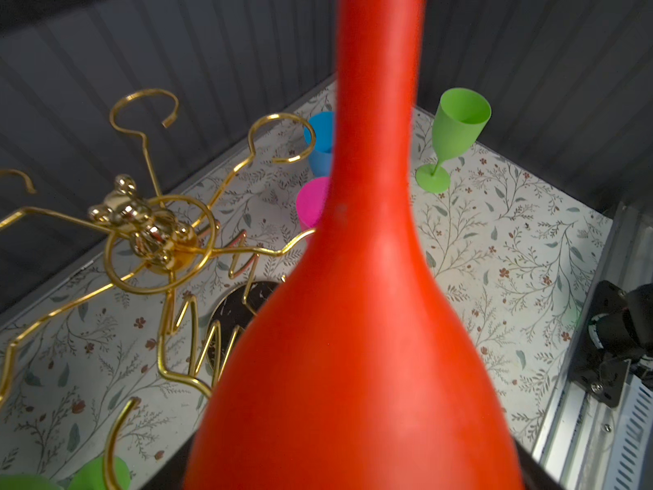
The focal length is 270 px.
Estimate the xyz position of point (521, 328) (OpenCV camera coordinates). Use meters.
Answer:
(0.327, 0.131, 0.434)

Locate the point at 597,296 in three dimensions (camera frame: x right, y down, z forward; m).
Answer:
(0.481, 0.085, 0.448)

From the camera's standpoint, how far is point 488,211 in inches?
21.07

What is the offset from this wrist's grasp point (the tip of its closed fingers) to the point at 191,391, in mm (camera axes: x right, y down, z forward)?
(-198, 145, 317)

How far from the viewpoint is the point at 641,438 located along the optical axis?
1.186 ft

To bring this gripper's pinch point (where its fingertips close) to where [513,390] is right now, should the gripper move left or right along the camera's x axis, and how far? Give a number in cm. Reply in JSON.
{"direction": "right", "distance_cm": 27.7}

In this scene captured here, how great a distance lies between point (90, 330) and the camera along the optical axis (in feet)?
1.487

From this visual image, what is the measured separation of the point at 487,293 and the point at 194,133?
2.036 ft

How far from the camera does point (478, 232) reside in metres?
0.514

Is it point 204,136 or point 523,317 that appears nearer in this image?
point 523,317

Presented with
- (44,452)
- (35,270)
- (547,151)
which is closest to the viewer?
(44,452)

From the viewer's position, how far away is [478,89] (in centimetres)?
60.9

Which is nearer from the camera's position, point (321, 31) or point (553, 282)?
point (553, 282)

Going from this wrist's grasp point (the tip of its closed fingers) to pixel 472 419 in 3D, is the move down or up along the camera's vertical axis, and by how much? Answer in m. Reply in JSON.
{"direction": "up", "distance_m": 0.020}

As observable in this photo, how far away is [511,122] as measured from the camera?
1.973 ft

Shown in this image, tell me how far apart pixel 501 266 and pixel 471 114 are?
260 mm

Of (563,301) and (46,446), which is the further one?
(563,301)

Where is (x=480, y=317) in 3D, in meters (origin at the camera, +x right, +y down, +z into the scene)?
(0.261, 0.114, 0.444)

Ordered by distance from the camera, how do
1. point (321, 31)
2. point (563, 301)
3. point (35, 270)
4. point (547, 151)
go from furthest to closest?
point (321, 31) > point (547, 151) > point (35, 270) > point (563, 301)

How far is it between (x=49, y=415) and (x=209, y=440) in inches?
20.62

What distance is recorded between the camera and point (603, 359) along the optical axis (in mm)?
397

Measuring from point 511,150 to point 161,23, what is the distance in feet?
2.407

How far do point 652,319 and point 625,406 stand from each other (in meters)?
0.153

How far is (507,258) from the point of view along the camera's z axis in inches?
19.27

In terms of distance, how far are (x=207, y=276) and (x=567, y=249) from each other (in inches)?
26.33

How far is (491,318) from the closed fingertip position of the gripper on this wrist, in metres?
0.448

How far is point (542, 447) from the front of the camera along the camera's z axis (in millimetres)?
362
